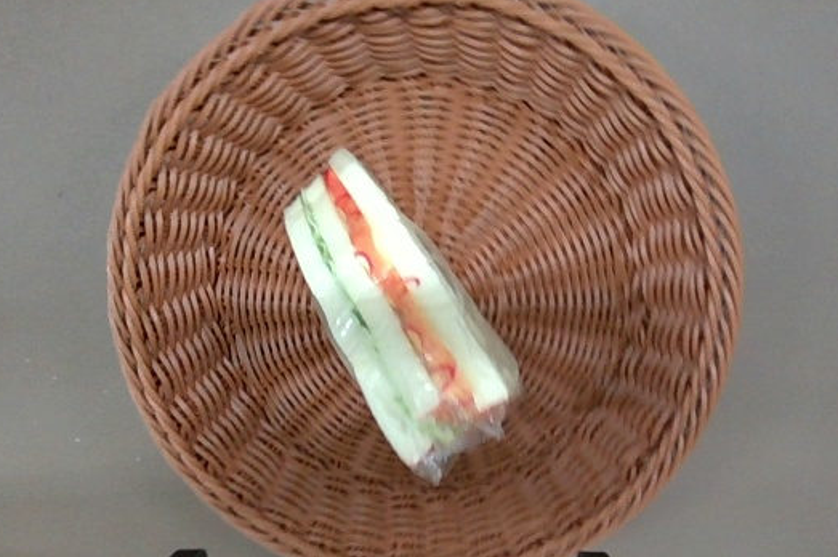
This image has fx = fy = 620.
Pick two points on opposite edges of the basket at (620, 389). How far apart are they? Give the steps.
True size ≈ 28.9 cm
Edges: (108, 280), (742, 280)
Size in the image = 742 − 108 = 634 px
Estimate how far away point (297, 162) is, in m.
0.311
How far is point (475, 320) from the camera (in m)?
0.242
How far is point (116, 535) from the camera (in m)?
0.377
